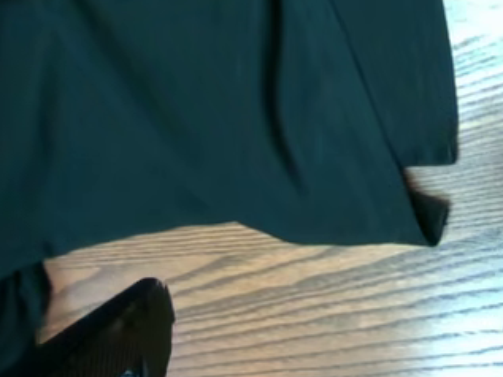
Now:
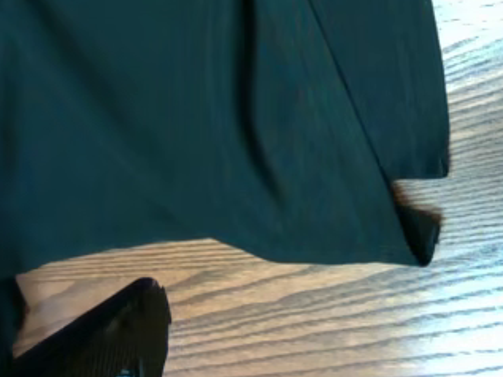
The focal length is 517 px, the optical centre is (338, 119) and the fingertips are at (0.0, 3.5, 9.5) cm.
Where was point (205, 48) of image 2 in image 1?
[236, 45]
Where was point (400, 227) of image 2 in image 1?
[412, 210]
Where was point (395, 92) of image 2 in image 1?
[409, 85]
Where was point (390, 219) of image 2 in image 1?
[403, 203]
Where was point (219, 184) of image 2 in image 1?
[245, 171]
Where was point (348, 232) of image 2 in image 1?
[363, 215]
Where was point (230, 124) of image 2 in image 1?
[257, 114]
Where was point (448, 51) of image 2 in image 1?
[457, 48]
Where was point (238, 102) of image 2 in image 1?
[265, 94]
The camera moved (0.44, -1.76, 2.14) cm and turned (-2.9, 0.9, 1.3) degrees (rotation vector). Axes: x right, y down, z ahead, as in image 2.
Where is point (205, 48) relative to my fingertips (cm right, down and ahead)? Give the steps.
In image 1: (236, 45)
Lens distortion: small
Corrected for the turn = (236, 45) rotated by (2.9, -0.9, -1.3) degrees = (225, 20)
Parallax in y = 20 - 48 = -28 px
Pixels from centre = 20 - 119 = -99 px
Depth = (focal length * move down - pixels from centre * move ahead) / parallax = (517 * (-1.76) - (-99) * 2.14) / (-28) = (-909.92 - (-211.86)) / (-28) = -698.06 / (-28) = 24.9 cm
Right of the camera = (x - centre x) * depth / focal length = (205 - 338) * 24.9 / 517 = -6.4 cm
Down from the camera = (y - centre y) * depth / focal length = (48 - 119) * 24.9 / 517 = -3.4 cm
Offset = (right, down, depth) - fingertips = (-6.4, -3.4, 24.9) - (0.0, 3.5, 9.5) = (-6.4, -6.9, 15.4) cm
If I closed now, would that point be between the fingertips? no
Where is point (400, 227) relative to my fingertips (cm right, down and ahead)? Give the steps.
In image 1: (412, 210)
Lens distortion: small
Corrected for the turn = (412, 210) rotated by (2.9, -0.9, -1.3) degrees = (405, 181)
Parallax in y = 181 - 227 = -46 px
Pixels from centre = 181 - 119 = 62 px
Depth = (focal length * move down - pixels from centre * move ahead) / parallax = (517 * (-1.76) - 62 * 2.14) / (-46) = (-909.92 - 132.68) / (-46) = -1042.6 / (-46) = 22.7 cm
Right of the camera = (x - centre x) * depth / focal length = (400 - 338) * 22.7 / 517 = 2.7 cm
Down from the camera = (y - centre y) * depth / focal length = (227 - 119) * 22.7 / 517 = 4.7 cm
Offset = (right, down, depth) - fingertips = (2.7, 4.7, 22.7) - (0.0, 3.5, 9.5) = (2.7, 1.2, 13.2) cm
If I closed now, would that point be between the fingertips? no
